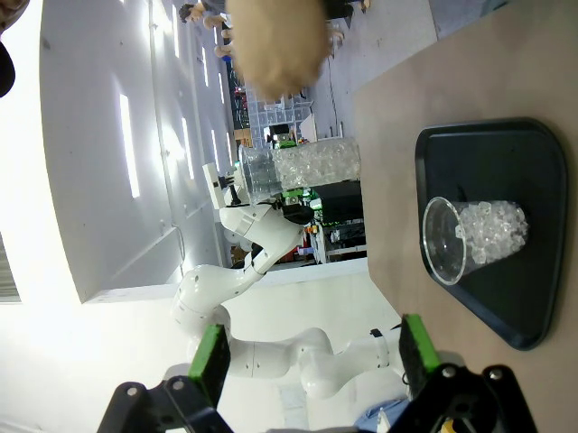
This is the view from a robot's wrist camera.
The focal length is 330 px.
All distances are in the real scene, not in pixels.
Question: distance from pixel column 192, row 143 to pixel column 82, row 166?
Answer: I get 2.96 meters.

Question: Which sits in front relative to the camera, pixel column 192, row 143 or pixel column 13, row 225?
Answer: pixel column 13, row 225

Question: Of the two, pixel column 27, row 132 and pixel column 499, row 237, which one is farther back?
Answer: Pixel column 27, row 132 is the more distant one.

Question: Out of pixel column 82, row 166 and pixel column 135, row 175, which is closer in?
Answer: I'd say pixel column 82, row 166.

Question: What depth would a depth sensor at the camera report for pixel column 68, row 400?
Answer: About 1.97 meters.

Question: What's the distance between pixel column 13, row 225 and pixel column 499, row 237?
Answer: It comes to 2.76 meters.

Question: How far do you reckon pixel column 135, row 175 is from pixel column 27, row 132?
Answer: Looks like 1.49 meters.

